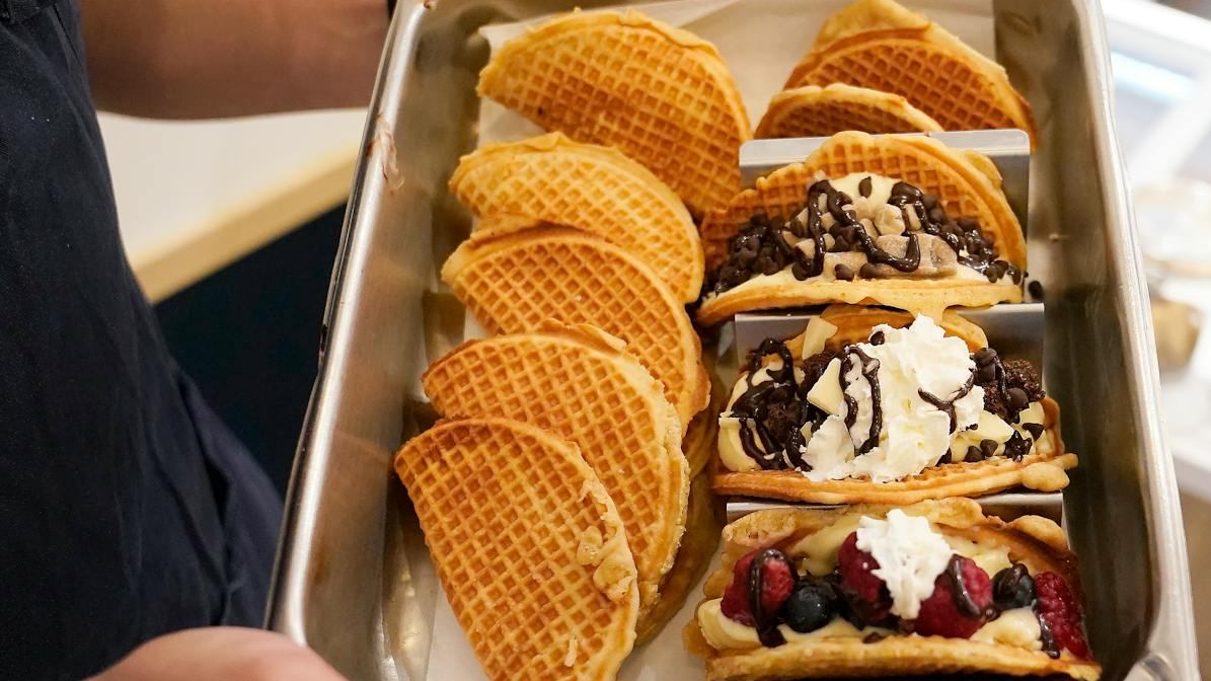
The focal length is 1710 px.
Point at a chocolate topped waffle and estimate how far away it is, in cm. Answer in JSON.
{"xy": [887, 413], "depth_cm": 54.8}
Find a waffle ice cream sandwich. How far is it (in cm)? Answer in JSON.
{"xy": [891, 596], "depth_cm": 50.5}
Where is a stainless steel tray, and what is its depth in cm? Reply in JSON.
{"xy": [1064, 252], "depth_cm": 61.3}
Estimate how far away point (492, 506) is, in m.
0.571
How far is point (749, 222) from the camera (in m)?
0.630
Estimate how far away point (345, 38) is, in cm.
70.2
